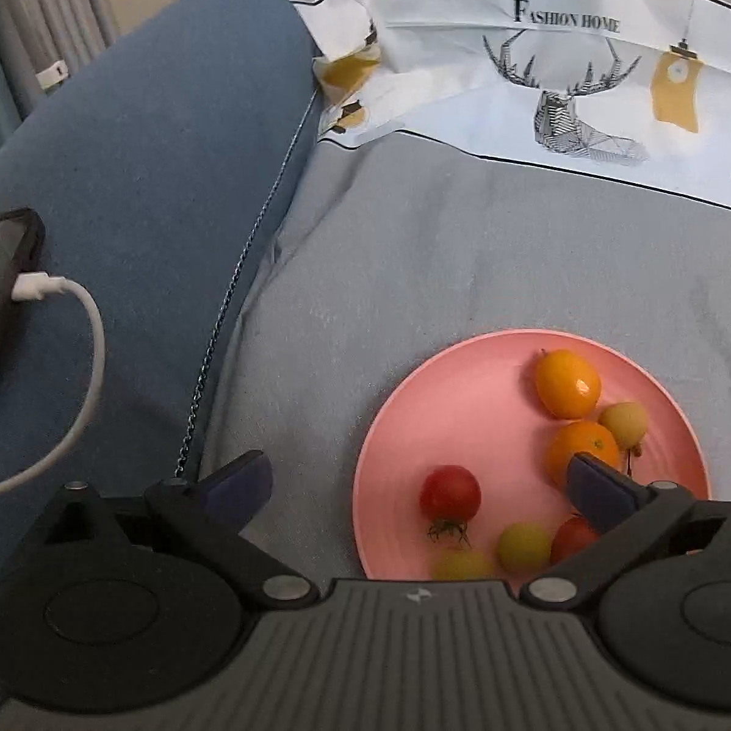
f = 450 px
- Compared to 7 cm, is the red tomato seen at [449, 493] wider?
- no
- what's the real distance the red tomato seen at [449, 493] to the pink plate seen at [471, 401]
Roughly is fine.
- Estimated: 6 cm.
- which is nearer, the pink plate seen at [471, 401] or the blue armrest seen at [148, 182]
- It's the blue armrest.
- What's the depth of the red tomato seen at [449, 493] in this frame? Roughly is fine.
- The depth is 21 cm.
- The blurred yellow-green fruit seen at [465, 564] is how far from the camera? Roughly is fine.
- Close to 20 cm.
